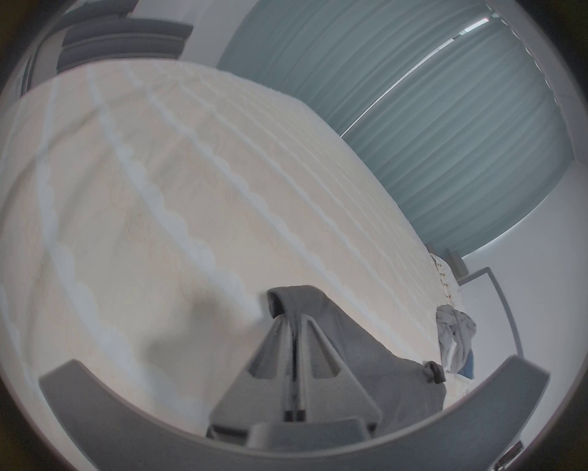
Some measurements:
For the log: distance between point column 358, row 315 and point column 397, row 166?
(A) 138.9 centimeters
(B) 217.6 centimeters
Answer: A
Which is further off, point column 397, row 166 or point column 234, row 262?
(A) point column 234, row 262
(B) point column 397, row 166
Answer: B
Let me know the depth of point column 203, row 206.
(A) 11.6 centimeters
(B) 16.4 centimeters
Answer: A
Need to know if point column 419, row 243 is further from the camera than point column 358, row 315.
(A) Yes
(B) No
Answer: A
